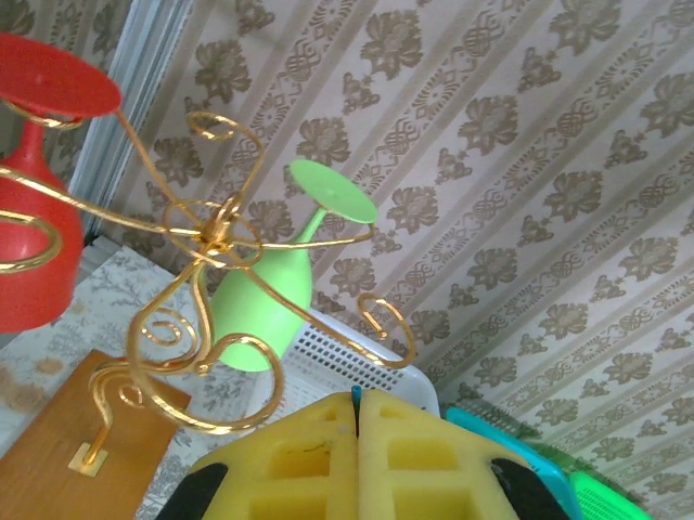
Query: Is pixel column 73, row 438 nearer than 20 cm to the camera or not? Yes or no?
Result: No.
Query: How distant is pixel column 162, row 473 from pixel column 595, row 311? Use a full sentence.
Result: Pixel column 595, row 311 and pixel column 162, row 473 are 58.3 cm apart.
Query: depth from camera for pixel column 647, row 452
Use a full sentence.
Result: Relative to the camera, pixel column 647, row 452 sits at a depth of 72.7 cm.
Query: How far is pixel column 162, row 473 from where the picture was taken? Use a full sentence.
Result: The depth of pixel column 162, row 473 is 42.5 cm.
